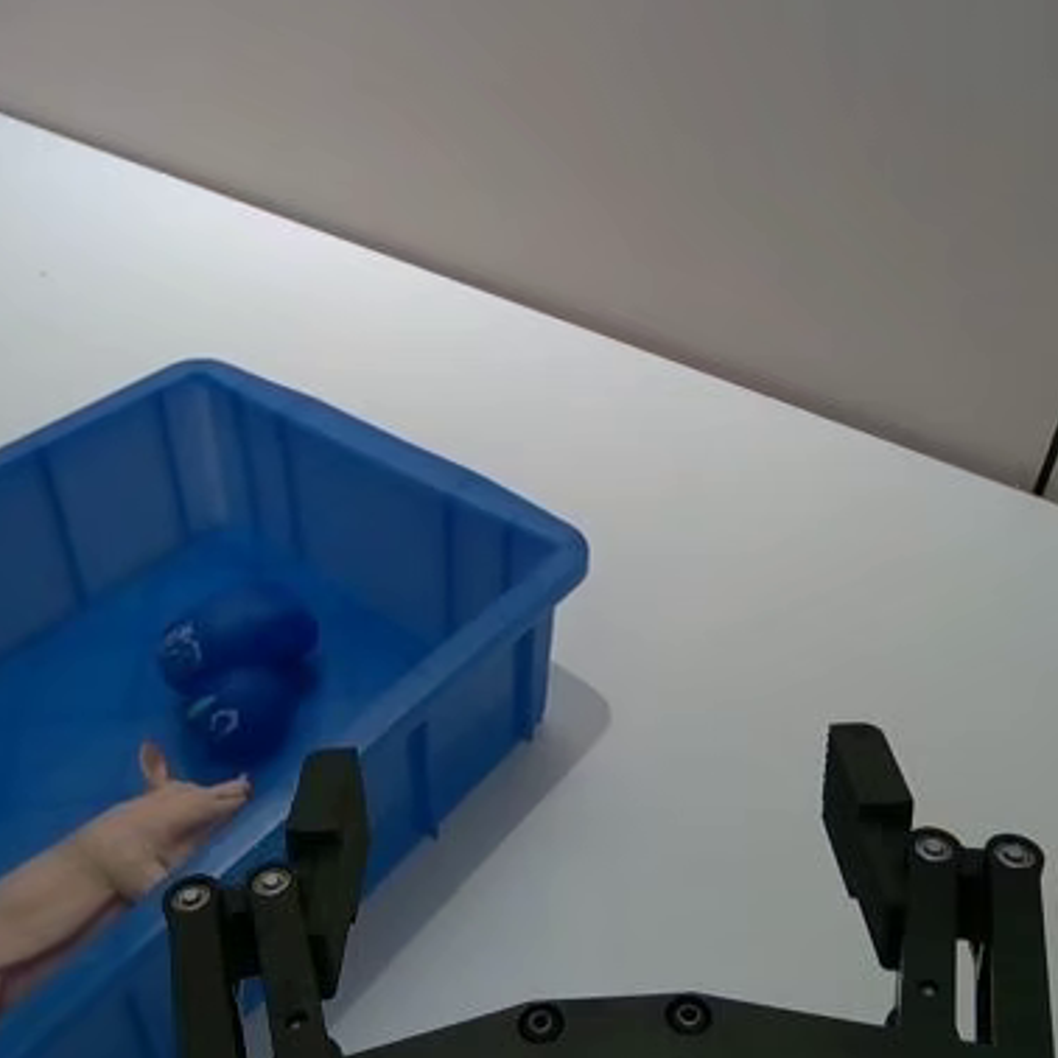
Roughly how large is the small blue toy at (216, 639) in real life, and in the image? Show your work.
Real size ≈ 4.7 cm
Edges: (157, 656), (311, 612)
Apparent size = √((311 − 157)² + (656 − 612)²) = 160 px
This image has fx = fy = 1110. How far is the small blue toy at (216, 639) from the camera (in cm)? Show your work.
Distance = focal length × real size / apparent size = 1110 × 4.7 / 160 = 32.6 cm
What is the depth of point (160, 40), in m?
0.683
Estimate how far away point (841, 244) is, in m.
0.489
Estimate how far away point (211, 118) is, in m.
0.686
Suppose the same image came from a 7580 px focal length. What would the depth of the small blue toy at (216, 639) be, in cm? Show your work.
Distance = focal length × real size / apparent size = 7580 × 4.7 / 160 = 222.7 cm
